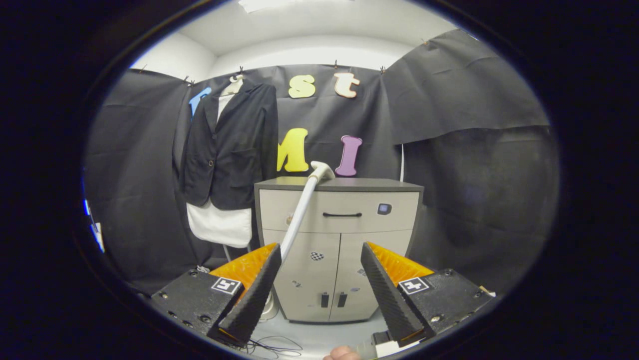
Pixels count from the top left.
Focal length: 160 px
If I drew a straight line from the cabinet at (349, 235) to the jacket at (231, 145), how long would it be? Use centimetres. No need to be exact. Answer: 55 centimetres
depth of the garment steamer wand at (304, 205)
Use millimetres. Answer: 393 millimetres
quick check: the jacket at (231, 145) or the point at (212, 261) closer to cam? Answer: the jacket at (231, 145)
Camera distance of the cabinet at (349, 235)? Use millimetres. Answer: 498 millimetres
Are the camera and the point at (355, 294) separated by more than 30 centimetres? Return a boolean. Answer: true
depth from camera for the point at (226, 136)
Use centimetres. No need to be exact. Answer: 52 centimetres
